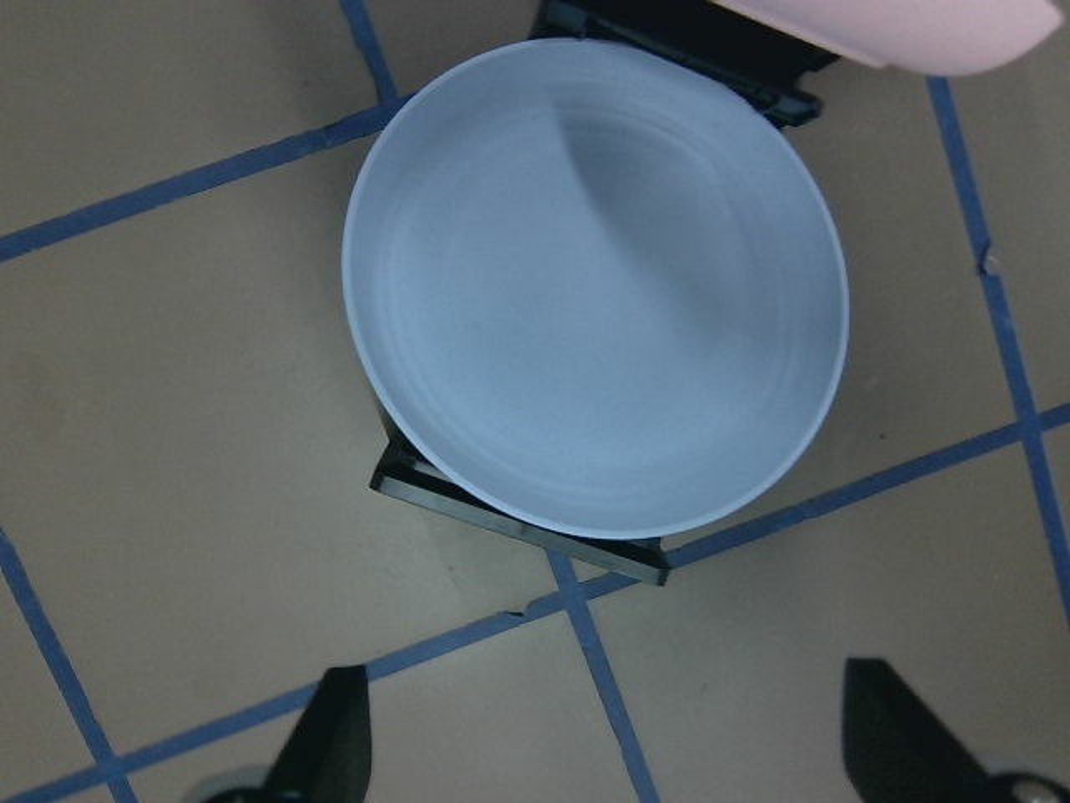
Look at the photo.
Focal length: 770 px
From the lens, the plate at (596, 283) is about 33.5 centimetres away.
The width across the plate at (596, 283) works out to 19.7 centimetres.
